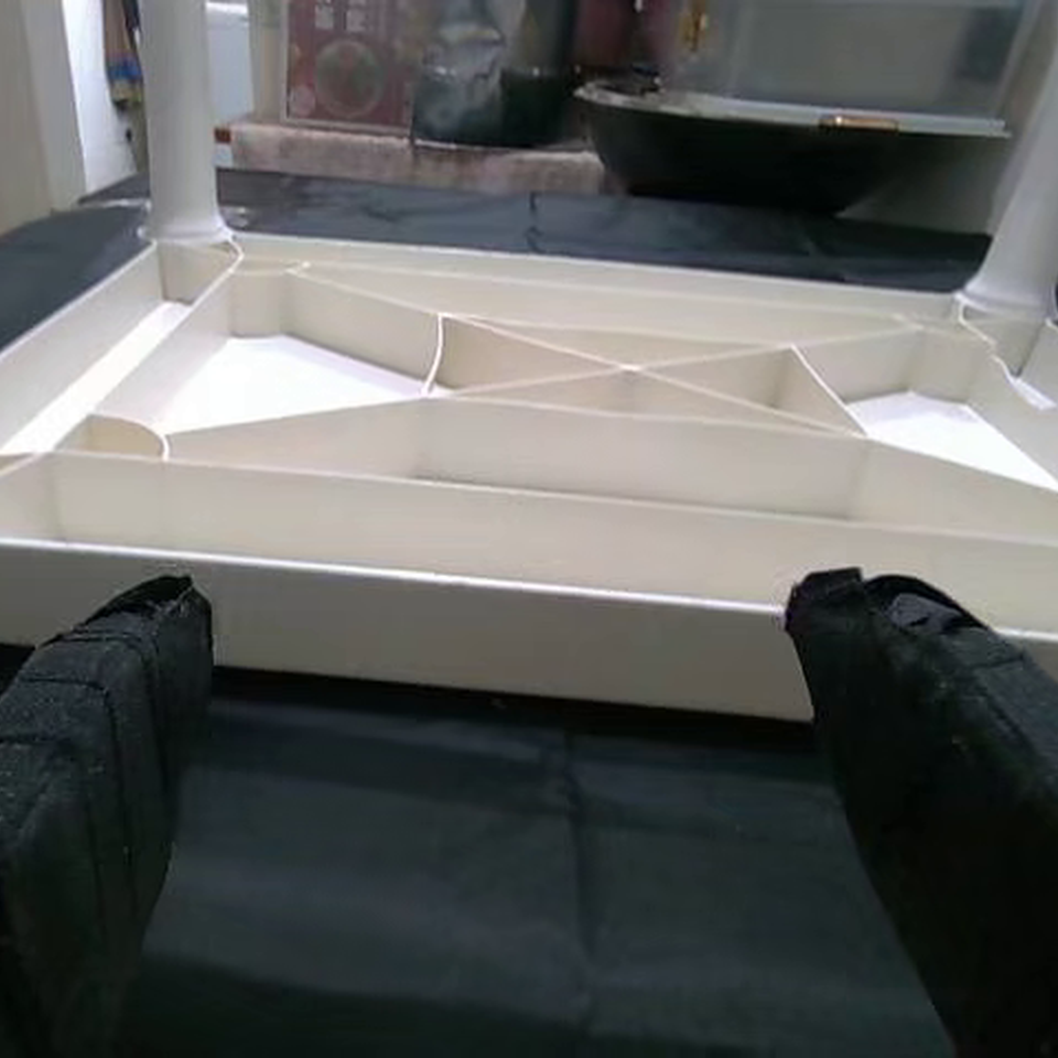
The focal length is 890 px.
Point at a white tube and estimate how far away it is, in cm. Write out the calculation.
Position in the image: (186, 214)
Endpoints: (149, 122), (213, 119)
Apparent size = √((213 − 149)² + (122 − 119)²) = 64 px
Physical size ≈ 3.3 cm
Depth = focal length × physical size ÷ apparent size = 890 × 3.3 ÷ 64 = 45.9 cm
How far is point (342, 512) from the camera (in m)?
0.233
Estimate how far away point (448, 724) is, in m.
0.220
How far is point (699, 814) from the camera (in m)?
0.201
